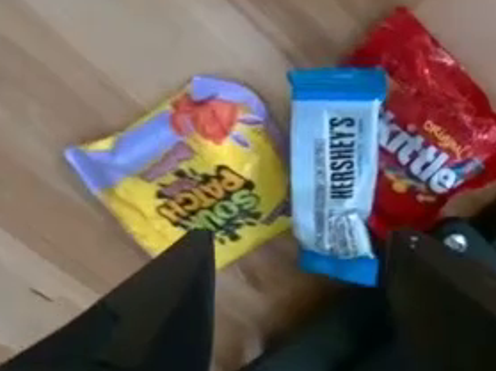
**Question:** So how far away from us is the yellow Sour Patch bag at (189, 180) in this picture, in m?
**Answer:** 0.217 metres

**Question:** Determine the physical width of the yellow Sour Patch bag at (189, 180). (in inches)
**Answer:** 2.9 inches

